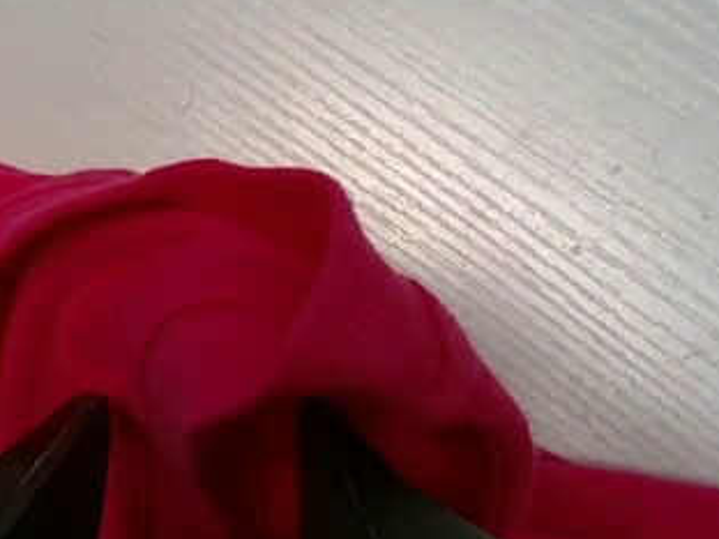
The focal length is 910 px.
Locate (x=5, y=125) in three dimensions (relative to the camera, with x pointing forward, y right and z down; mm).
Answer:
(197, -80, -33)

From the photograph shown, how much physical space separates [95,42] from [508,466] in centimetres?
12.5

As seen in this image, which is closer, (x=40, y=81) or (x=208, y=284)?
(x=208, y=284)

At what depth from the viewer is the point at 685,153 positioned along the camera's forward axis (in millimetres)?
183

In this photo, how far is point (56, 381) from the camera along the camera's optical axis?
15.1cm

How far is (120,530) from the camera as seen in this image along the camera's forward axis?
146 millimetres

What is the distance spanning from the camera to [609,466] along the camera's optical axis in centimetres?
18.0

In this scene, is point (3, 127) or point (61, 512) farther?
point (3, 127)

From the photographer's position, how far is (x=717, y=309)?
181 mm

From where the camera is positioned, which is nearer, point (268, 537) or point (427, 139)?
point (268, 537)

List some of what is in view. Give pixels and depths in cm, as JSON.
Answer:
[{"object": "t-shirt", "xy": [215, 282], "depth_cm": 15.0}]

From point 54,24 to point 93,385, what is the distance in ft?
0.301

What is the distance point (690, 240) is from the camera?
0.182 m

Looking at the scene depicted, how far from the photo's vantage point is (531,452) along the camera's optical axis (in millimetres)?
169

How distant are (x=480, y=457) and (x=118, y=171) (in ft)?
0.312

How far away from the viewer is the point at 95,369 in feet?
0.493

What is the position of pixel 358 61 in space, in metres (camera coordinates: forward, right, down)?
(0.190, -0.001, -0.043)

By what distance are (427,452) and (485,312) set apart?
0.042 m
